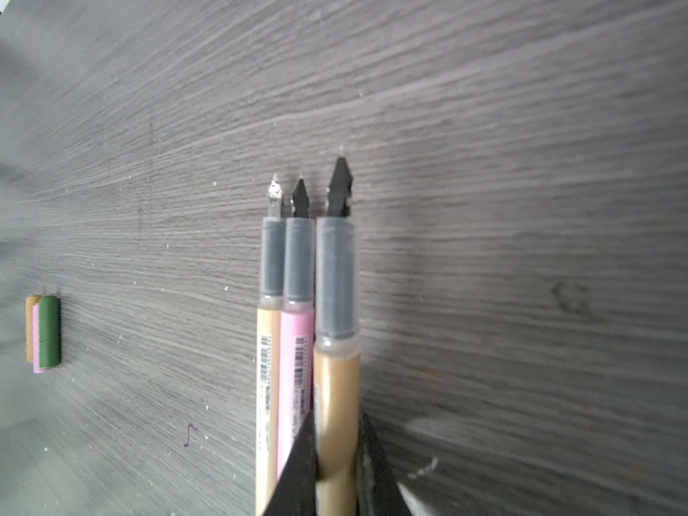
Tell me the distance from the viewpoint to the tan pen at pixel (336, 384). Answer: 2.9 inches.
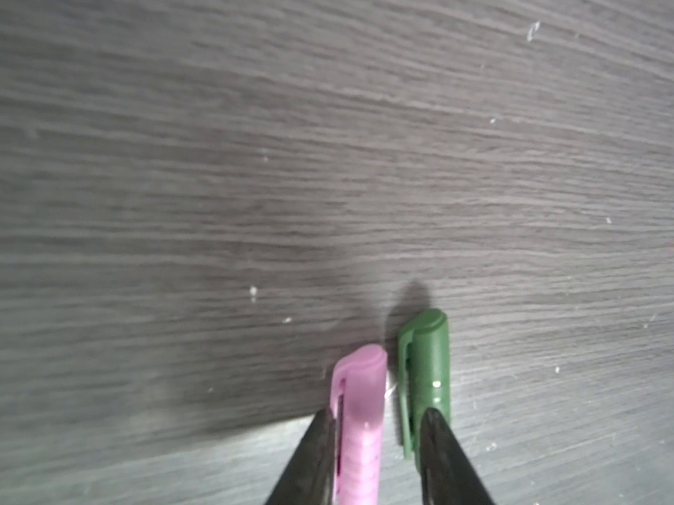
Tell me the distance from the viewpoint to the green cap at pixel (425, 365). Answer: 3.8 inches.
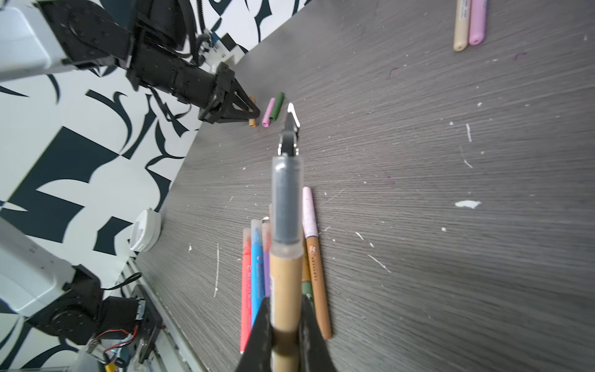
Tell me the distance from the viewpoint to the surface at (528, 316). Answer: 4.3 inches.
